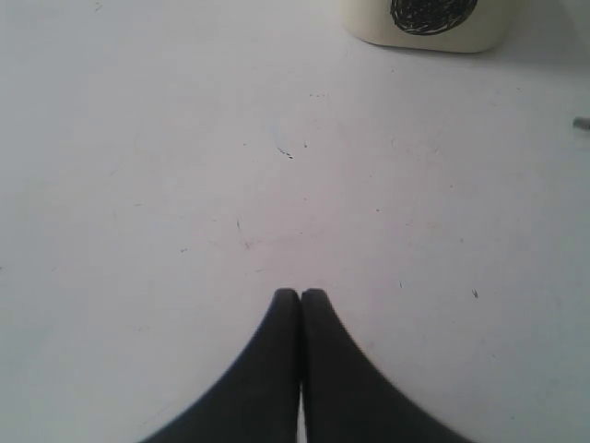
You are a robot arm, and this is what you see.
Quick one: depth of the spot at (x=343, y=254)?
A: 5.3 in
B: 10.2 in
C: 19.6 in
B
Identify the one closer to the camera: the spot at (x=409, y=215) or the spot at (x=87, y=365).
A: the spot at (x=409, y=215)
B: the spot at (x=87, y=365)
B
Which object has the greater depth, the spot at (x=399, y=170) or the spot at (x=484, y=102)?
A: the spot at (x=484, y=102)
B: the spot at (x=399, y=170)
A
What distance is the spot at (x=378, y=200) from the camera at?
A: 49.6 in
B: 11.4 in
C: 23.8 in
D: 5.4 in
B
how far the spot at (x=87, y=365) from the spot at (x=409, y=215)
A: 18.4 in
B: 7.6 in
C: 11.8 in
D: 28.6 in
B
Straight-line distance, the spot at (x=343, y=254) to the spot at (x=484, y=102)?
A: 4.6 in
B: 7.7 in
B
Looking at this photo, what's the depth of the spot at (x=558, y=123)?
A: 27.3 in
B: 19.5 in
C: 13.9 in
C
